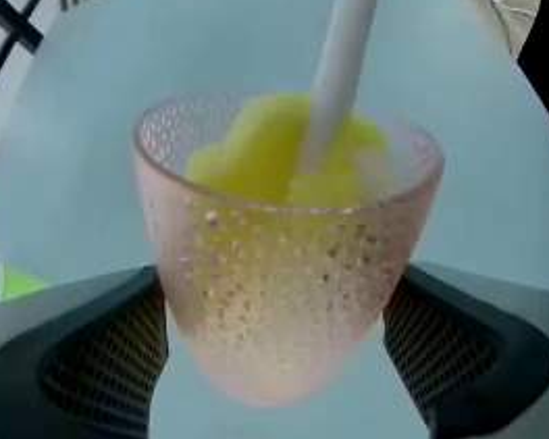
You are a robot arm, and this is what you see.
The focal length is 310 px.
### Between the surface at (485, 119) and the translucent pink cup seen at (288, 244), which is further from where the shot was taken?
The surface at (485, 119)

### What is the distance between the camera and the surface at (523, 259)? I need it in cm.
About 20.2 cm

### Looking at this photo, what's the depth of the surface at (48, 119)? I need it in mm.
About 441 mm

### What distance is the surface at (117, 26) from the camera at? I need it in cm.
About 46.6 cm

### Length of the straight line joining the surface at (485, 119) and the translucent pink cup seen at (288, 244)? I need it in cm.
About 26.5 cm

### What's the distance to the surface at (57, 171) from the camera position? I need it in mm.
About 388 mm

